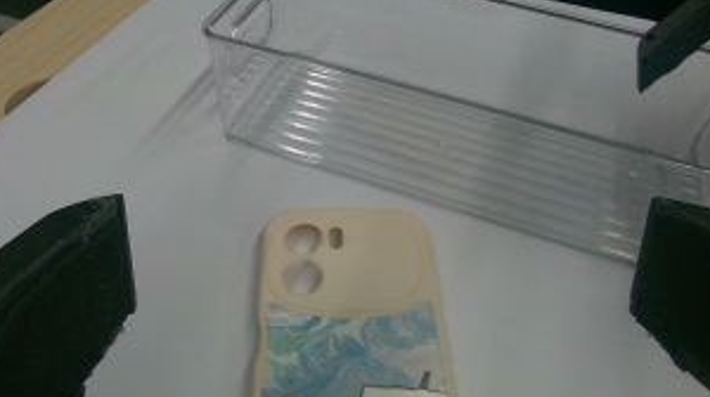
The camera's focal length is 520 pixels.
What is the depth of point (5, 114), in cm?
33.6
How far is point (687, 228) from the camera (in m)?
0.07
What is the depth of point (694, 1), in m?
0.21
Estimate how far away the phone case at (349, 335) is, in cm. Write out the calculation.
Real span ≈ 7.9 cm
Endpoints: (259, 335), (446, 335)
Span in pixels = 446 - 259 = 187 px
Distance = focal length · real span / span in pixels = 520 · 7.9 / 187 = 22.0 cm
